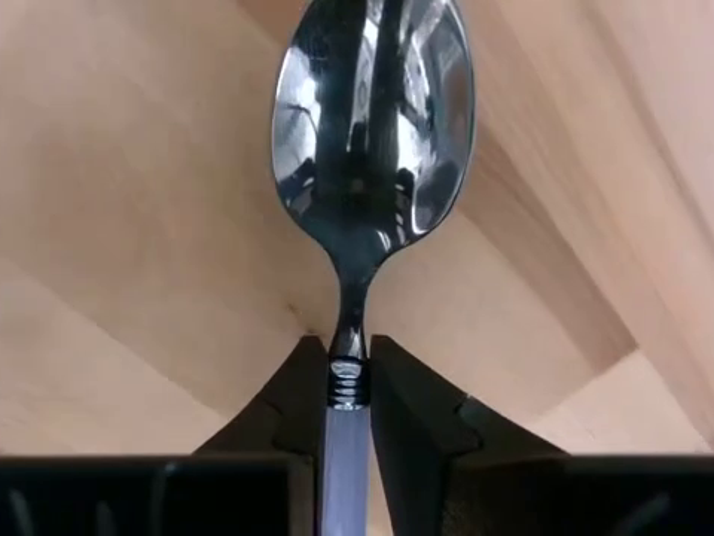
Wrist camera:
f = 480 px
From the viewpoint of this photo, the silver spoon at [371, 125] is 3.4 inches away.
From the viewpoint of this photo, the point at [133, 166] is 3.5 inches away.
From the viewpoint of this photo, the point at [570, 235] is 4.5 inches away.
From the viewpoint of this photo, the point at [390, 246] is 3.7 inches away.
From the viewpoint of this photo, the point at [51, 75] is 3.2 inches away.
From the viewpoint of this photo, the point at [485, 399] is 5.1 inches away.
